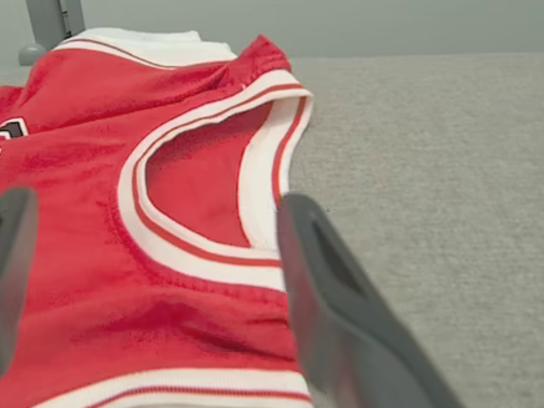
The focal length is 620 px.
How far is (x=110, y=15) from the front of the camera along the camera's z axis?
0.673 metres

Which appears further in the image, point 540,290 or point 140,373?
point 540,290

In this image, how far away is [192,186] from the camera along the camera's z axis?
0.268 metres

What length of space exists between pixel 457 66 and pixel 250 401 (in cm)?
28.5

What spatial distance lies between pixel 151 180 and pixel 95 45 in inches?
3.89

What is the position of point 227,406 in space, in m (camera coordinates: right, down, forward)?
(-0.013, 0.059, 0.180)

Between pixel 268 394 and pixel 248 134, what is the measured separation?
0.149 meters

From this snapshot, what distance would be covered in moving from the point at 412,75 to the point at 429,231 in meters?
0.157

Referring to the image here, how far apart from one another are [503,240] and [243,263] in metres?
0.105

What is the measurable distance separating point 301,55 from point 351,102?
381 mm

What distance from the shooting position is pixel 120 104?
0.296 meters

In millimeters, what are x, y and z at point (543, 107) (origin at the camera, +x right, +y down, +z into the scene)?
(141, -51, 348)

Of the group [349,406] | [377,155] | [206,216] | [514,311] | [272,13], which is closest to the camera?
[349,406]

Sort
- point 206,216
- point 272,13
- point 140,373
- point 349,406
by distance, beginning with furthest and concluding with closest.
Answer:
point 272,13 → point 206,216 → point 140,373 → point 349,406

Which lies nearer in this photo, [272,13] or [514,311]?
[514,311]

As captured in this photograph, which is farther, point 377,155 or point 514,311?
point 377,155

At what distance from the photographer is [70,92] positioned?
0.954 ft

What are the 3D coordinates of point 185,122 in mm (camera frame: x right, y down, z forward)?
(-42, -40, 295)

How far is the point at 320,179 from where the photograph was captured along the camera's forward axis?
284 millimetres

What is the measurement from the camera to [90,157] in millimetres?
277

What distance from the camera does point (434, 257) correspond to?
0.247m

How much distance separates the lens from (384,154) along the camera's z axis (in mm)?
303

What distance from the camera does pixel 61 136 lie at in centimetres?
27.3
